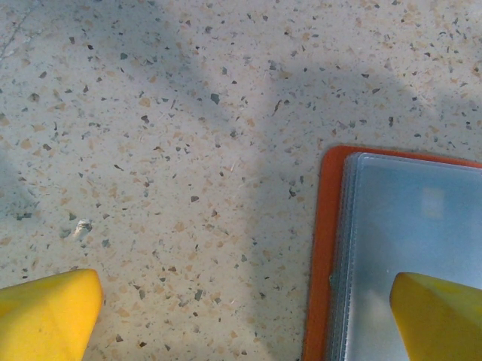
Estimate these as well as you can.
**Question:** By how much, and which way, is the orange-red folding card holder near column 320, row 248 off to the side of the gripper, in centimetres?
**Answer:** 2.9 centimetres right.

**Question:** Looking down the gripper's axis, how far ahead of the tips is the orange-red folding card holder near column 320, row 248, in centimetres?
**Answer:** 2.1 centimetres.

